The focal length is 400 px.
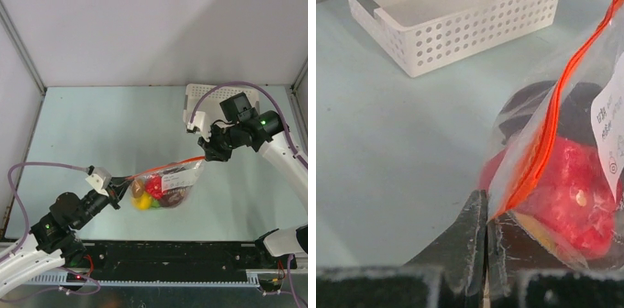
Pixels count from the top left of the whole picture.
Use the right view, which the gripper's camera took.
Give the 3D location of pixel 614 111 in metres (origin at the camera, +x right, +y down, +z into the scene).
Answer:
(0.082, -0.024, 0.218)

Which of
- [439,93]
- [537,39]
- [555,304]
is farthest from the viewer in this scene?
[537,39]

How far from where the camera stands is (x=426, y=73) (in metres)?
0.552

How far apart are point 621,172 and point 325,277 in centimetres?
21.7

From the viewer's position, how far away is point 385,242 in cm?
38.1

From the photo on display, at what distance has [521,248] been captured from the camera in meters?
0.090

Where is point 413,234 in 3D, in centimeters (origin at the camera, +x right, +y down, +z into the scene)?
(-5.4, 7.8, 38.7)

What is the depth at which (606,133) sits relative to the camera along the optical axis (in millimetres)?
213

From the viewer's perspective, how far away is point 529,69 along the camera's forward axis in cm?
56.7

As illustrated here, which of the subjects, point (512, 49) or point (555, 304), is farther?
point (512, 49)

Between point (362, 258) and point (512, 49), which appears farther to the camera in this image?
point (512, 49)

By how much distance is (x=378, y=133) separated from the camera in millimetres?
476

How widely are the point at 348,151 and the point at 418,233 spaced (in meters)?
0.136

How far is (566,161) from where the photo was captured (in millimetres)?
198

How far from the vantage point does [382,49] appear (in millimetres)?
588

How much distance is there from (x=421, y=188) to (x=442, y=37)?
213 millimetres

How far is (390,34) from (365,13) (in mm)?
74
